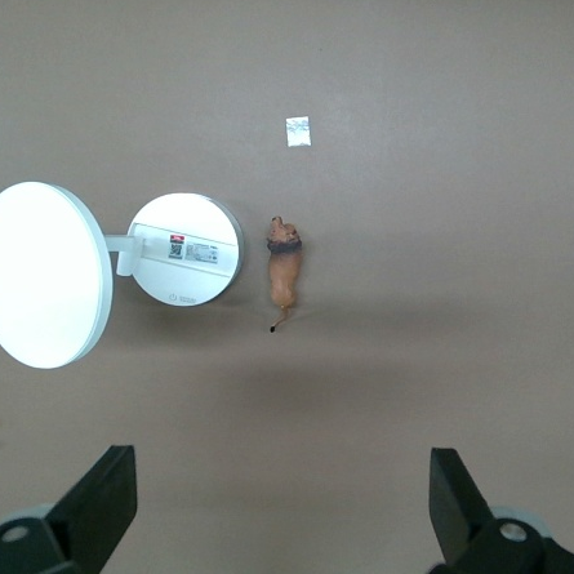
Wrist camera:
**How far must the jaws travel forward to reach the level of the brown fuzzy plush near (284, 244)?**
0.316 meters.

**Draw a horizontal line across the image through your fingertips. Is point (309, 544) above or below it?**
Below.

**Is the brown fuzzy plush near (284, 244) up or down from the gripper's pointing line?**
Up.

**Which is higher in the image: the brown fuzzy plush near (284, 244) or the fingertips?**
The brown fuzzy plush near (284, 244).

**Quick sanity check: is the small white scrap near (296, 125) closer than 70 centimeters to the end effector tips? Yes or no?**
Yes.

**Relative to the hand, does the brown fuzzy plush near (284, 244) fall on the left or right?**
Left.

